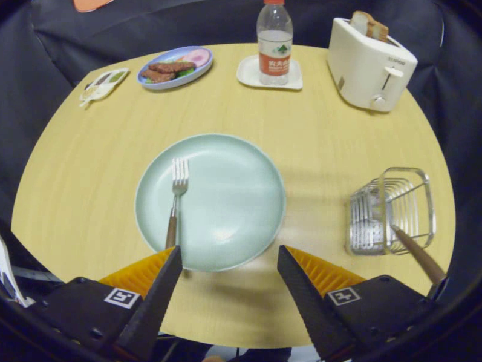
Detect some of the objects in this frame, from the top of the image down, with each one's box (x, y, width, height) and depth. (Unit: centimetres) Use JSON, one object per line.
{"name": "brown meat", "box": [148, 62, 47, 11], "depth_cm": 41.3}
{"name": "brown meat", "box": [142, 69, 33, 14], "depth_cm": 41.1}
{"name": "light green plate", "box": [135, 134, 150, 138], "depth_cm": 26.1}
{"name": "silver fork", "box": [165, 158, 24, 91], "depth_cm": 29.7}

